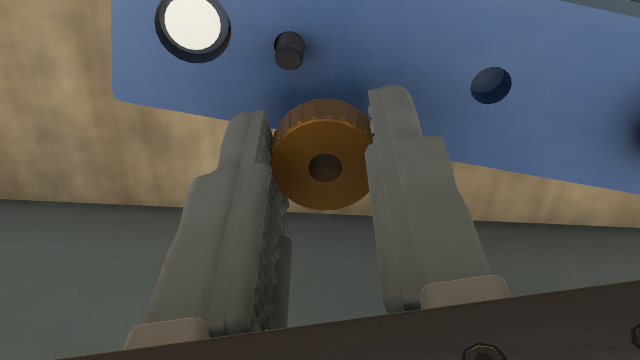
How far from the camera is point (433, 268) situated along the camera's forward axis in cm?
8.5

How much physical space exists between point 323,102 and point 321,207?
0.028 m

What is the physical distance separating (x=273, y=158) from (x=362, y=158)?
0.074 feet

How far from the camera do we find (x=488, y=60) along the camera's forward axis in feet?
0.531

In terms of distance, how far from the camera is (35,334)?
26.8 cm

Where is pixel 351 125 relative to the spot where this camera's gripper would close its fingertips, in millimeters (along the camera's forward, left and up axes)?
(-19, -6, 3)

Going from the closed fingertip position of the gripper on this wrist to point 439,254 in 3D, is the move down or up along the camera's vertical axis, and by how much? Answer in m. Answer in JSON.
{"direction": "down", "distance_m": 0.022}

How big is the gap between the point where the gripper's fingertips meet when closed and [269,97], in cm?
2.8

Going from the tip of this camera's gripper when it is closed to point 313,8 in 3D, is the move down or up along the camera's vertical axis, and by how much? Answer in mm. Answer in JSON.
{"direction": "up", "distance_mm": 38}

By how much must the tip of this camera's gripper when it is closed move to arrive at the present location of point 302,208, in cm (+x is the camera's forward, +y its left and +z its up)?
(20.1, 1.3, -2.9)

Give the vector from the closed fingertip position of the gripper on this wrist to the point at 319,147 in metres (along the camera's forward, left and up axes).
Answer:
(-0.016, 0.002, -0.002)

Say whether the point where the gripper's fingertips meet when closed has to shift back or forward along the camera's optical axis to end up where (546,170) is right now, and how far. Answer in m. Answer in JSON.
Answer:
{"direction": "forward", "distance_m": 0.030}

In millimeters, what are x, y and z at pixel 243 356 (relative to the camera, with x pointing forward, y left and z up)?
(66, 9, -21)

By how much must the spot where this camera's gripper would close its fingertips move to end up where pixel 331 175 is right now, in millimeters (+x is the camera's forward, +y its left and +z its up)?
(-8, -1, -9)

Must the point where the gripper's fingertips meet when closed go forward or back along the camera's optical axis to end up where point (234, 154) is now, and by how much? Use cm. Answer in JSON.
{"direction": "back", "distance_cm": 2.5}

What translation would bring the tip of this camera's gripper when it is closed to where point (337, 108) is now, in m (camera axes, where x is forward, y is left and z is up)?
(-0.015, -0.003, 0.008)

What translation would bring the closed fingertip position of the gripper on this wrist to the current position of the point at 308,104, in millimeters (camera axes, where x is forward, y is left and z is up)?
(-12, 5, 9)

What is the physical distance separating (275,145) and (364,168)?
2.3cm

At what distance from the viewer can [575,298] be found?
0.064 meters

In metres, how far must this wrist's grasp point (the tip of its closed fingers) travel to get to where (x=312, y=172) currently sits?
0.013
